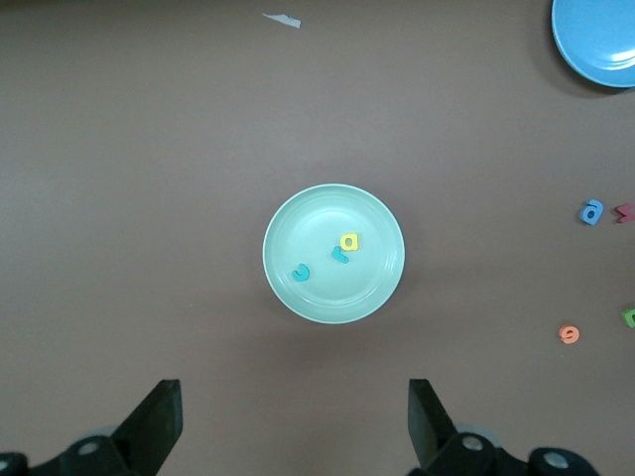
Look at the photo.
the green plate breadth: 20 centimeters
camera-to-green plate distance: 56 centimeters
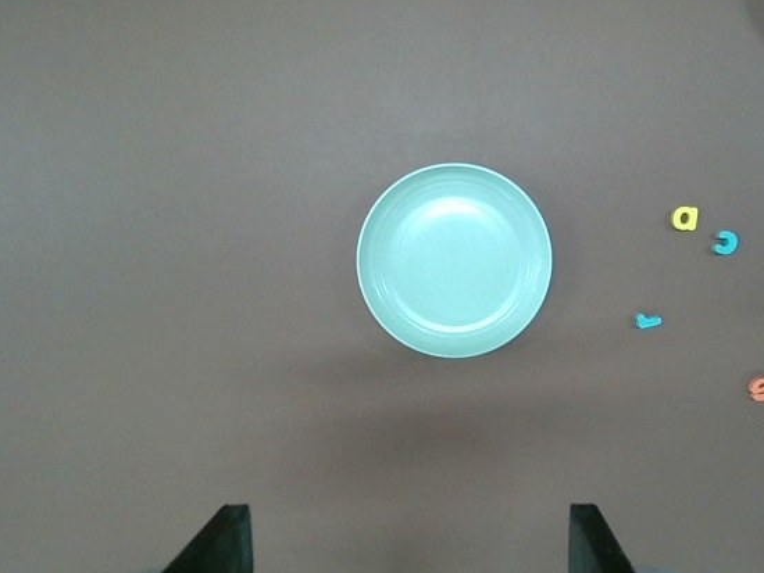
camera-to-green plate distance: 56 centimeters
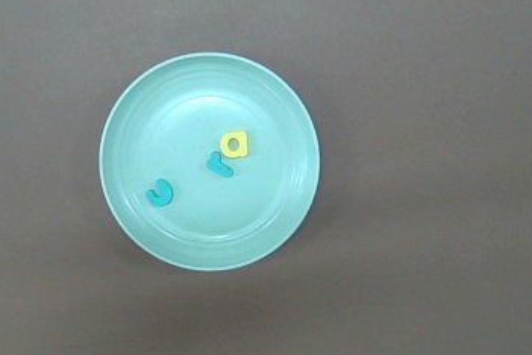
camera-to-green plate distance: 55 centimeters
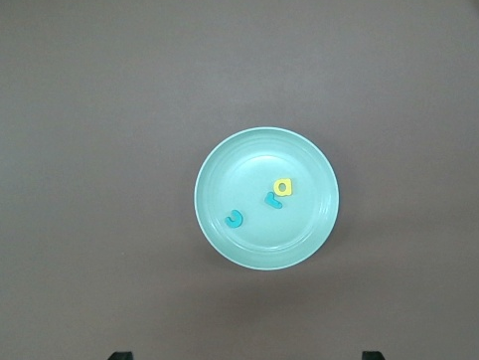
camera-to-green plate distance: 55 centimeters
